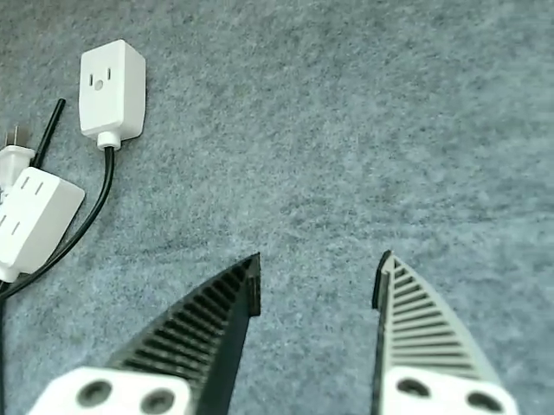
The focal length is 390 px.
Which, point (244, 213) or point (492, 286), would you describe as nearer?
point (492, 286)

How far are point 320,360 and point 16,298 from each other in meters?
0.15

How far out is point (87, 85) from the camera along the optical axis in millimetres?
203

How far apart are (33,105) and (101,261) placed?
12.5cm

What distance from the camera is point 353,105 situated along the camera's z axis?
6.77 inches

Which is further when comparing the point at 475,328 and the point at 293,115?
the point at 293,115

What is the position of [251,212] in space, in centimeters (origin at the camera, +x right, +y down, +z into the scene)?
(-0.8, 0.4, 16.9)

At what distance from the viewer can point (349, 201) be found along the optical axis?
157 millimetres

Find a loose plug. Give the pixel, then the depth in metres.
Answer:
[13,156], 0.215 metres

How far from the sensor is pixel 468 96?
6.20 inches

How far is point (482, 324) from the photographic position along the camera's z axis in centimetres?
12.8

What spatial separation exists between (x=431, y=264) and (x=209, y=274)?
0.285 feet

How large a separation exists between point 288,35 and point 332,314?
0.14m

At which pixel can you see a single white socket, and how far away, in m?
[112, 87], 0.198 m

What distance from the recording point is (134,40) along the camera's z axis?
232mm

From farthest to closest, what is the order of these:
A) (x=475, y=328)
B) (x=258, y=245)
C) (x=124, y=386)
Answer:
(x=258, y=245)
(x=475, y=328)
(x=124, y=386)

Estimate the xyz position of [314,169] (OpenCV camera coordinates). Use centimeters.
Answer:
(1.9, -1.5, 16.7)

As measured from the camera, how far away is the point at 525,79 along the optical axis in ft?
0.50

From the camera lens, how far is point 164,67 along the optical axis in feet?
0.71
